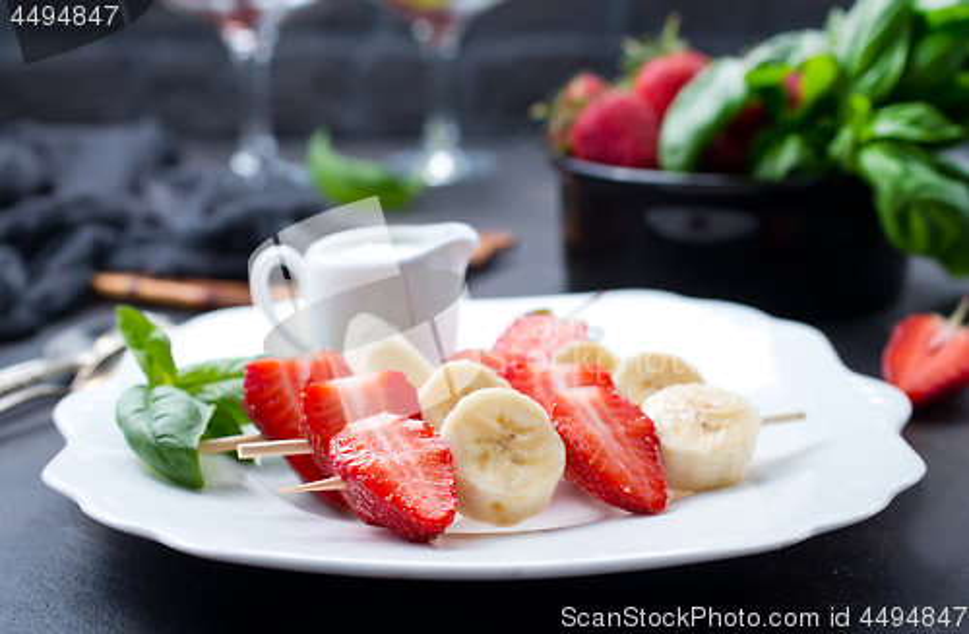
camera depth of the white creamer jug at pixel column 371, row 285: 481 millimeters
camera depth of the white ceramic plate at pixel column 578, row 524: 398 millimeters
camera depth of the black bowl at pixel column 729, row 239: 576 millimeters
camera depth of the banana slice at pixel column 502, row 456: 396 millimeters
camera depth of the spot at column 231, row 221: 682 millimeters
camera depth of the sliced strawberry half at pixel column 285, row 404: 423 millimeters
